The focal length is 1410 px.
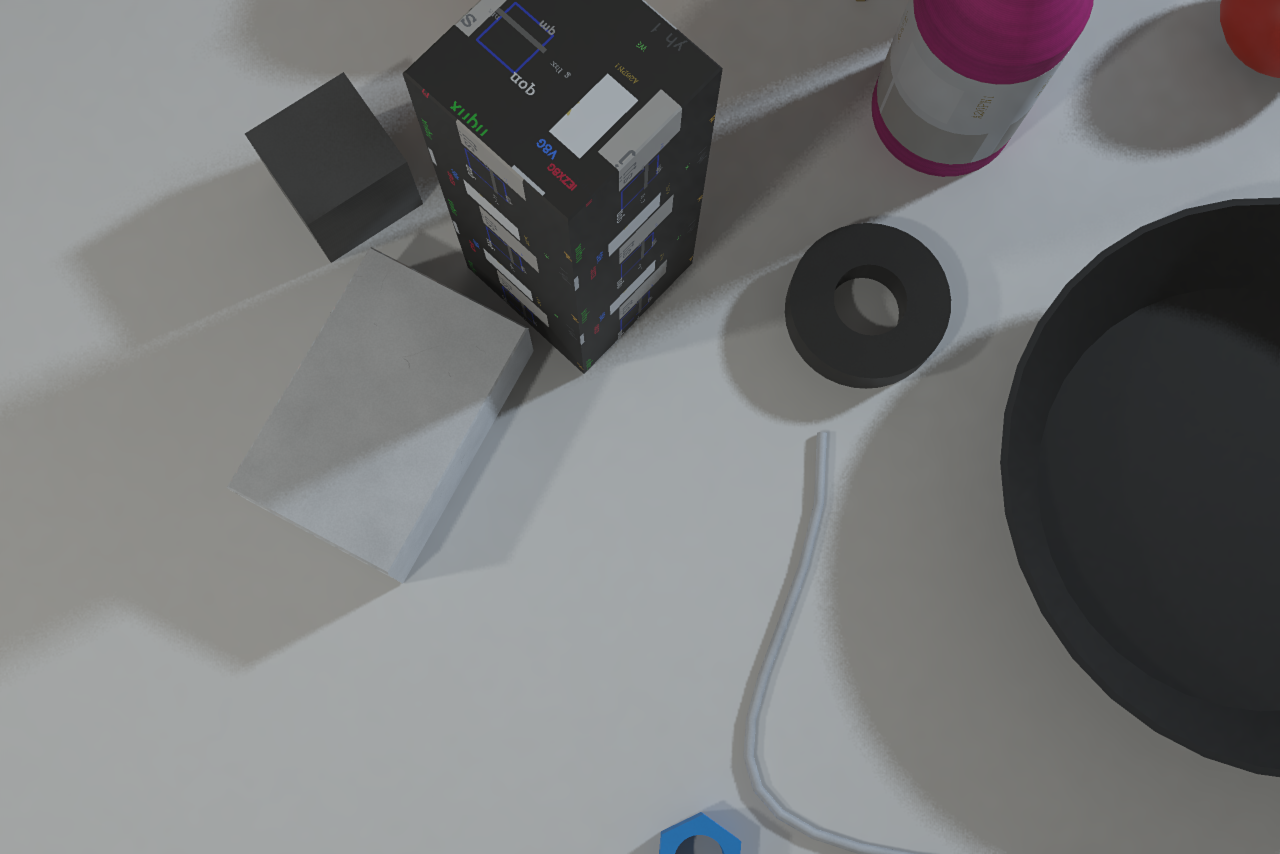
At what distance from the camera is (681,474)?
0.613m

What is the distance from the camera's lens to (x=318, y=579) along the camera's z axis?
60.1 centimetres

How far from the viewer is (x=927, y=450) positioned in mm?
616

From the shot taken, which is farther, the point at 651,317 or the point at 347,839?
the point at 651,317

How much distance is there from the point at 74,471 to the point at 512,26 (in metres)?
0.301

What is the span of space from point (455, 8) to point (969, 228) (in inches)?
10.18

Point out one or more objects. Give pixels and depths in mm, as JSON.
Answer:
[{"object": "block", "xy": [336, 166], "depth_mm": 587}, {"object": "box", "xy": [570, 157], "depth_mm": 435}]

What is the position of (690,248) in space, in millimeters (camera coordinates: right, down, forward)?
(22, -77, 605)

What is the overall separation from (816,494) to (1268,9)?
28.7 centimetres

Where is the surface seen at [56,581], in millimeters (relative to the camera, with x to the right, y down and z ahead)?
(-249, 66, 600)

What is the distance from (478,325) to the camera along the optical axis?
585 millimetres

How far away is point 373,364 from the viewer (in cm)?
58.1

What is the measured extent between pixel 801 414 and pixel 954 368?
2.82 inches

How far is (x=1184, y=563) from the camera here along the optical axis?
604 mm

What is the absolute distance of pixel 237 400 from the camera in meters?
0.617

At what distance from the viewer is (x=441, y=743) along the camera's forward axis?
588mm
